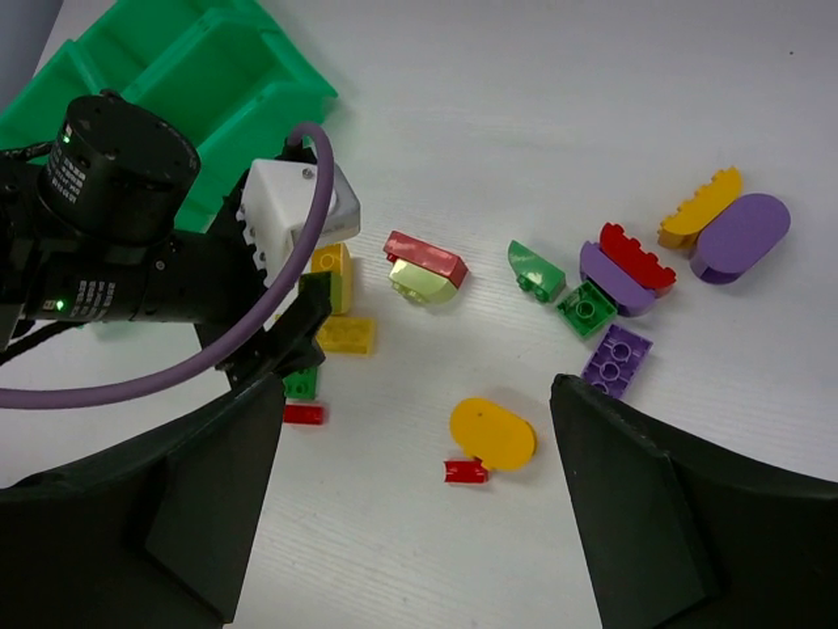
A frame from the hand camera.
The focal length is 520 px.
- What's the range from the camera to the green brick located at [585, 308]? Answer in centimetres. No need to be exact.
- 38 centimetres
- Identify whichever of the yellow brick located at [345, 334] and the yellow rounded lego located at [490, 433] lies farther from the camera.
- the yellow brick
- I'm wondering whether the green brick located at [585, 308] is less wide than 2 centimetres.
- no
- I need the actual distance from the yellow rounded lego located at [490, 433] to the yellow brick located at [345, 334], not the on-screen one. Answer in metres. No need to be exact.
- 0.15 metres
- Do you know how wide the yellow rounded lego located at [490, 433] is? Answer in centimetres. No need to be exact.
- 4 centimetres
